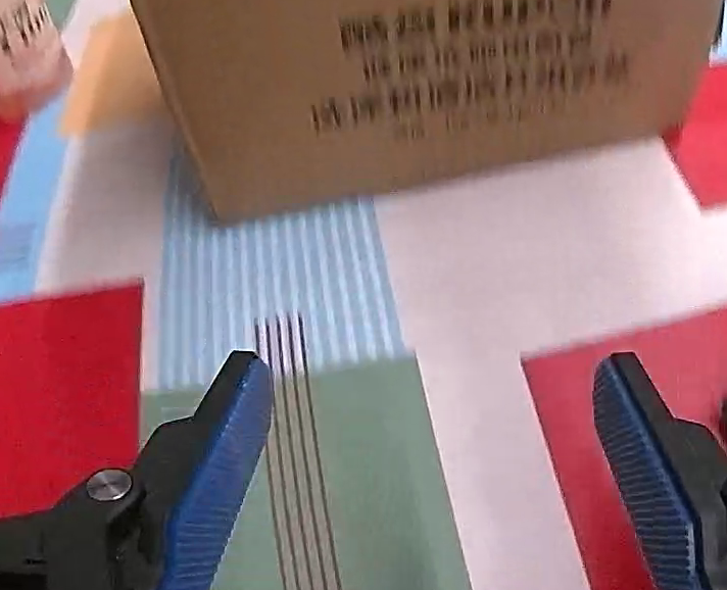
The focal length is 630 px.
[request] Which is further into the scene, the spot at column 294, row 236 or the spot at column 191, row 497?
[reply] The spot at column 294, row 236.
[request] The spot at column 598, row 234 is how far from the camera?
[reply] 25.6cm.
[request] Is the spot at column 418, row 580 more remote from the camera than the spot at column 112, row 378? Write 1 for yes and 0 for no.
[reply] 0
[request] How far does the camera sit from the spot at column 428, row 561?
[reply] 19.6cm.
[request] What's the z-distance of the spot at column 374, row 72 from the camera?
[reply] 21.7cm.
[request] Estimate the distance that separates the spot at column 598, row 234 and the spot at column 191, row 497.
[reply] 21.9cm.
